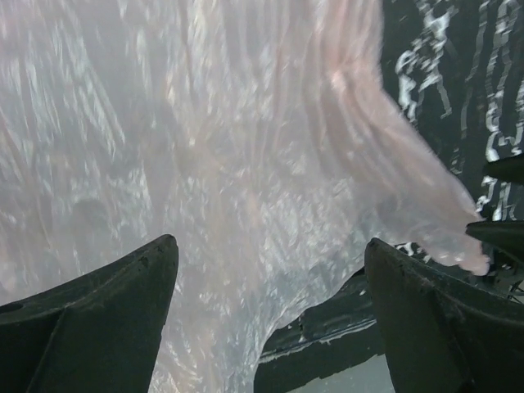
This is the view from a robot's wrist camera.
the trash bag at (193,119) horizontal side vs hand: Left
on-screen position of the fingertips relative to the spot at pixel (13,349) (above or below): Above
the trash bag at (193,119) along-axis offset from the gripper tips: 13.0 centimeters
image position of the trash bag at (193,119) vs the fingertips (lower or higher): Higher
